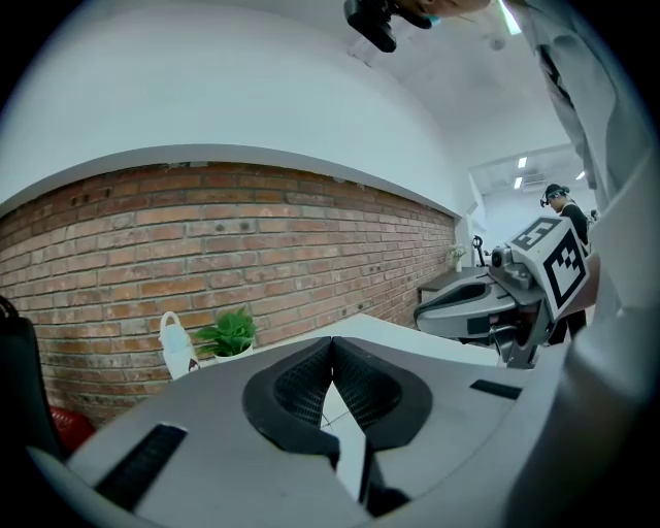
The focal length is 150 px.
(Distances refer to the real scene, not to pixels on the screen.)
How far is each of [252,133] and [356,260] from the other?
27.61 inches

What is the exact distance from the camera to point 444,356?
35.8 cm

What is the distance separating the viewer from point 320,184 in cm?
69.5

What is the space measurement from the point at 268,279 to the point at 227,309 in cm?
18.1

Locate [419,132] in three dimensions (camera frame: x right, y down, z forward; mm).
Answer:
(897, -1319, 1191)

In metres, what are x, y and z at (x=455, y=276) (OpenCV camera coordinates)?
(1.241, 0.157, 1.314)

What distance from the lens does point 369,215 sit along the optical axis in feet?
2.88

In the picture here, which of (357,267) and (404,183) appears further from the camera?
(404,183)

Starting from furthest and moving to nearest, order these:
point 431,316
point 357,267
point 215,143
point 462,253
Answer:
point 462,253, point 357,267, point 215,143, point 431,316

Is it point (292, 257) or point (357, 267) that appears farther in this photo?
point (357, 267)

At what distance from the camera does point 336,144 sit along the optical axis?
579 mm

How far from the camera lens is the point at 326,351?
0.10 meters

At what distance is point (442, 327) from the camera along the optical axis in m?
0.14

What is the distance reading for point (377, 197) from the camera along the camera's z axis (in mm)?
932

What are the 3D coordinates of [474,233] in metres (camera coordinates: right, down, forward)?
(2.431, -0.470, 2.063)

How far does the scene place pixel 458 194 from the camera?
1861mm

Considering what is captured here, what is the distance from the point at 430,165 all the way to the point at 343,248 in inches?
52.34

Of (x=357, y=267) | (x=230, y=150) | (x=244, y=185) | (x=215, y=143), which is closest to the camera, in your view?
(x=215, y=143)

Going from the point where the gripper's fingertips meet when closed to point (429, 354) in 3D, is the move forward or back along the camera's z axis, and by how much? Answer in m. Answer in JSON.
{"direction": "forward", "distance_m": 0.278}

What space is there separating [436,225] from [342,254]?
140.7cm

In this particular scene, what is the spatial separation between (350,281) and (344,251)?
153 mm

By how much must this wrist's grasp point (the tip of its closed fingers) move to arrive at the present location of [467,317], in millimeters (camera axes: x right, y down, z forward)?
(123, 0, 7)

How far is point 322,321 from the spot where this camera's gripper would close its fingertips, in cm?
60.6

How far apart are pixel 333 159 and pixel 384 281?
0.72 m

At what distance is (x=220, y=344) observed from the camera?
0.32 m

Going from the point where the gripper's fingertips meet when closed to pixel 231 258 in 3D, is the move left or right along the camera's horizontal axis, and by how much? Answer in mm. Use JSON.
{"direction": "left", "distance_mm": 352}

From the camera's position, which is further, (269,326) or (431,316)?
(269,326)
